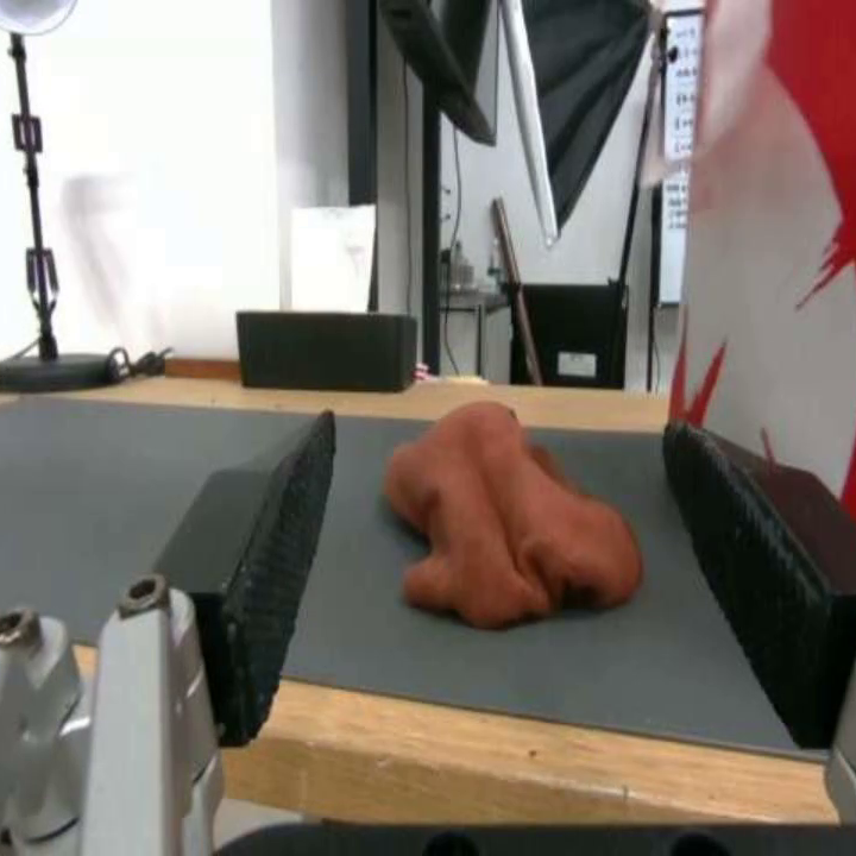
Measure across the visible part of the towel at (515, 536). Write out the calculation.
Real size ≈ 11.8 cm
Endpoints: (490, 401), (531, 620)
Size in pixels = √((531 − 490)² + (620 − 401)²) = 223 px
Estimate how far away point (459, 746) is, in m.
0.188
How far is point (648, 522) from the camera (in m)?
0.357
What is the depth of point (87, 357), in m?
0.808
